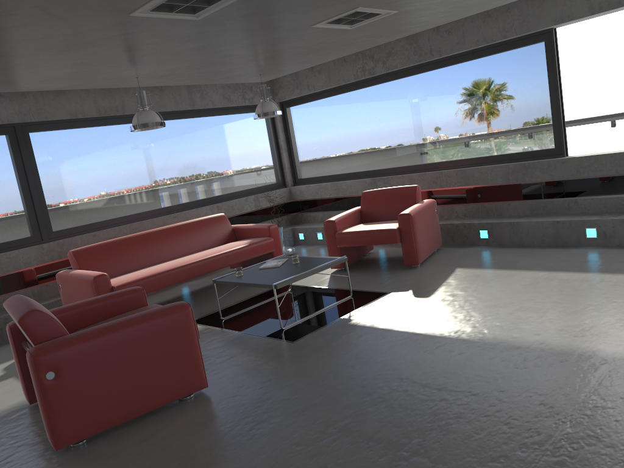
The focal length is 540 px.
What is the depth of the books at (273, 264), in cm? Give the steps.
Endpoints: (259, 268), (287, 258)
Actual span ~ 32.1 cm
Span in the image = sqrt((287 - 259)**2 + (268 - 258)**2) = 30 px
Depth = focal length * actual span / span in the image = 540 * 32.1 / 30 = 577.8 cm
